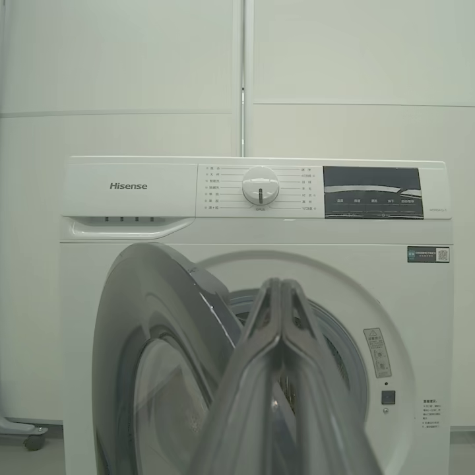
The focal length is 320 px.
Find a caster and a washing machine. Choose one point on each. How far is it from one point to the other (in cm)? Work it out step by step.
Caster: at (35, 441), depth ≈ 104.4 cm
Washing machine: at (334, 225), depth ≈ 46.4 cm
Difference across the image ≈ 111.5 cm
Depth difference = 104.4 − 46.4 = 58.0 cm
Straight-line distance = √(difference across the image² + depth difference²) = √(111.5² + 58.0²) = 125.7 cm
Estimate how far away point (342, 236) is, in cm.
46.3
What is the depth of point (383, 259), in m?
0.464
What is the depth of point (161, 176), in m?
0.468
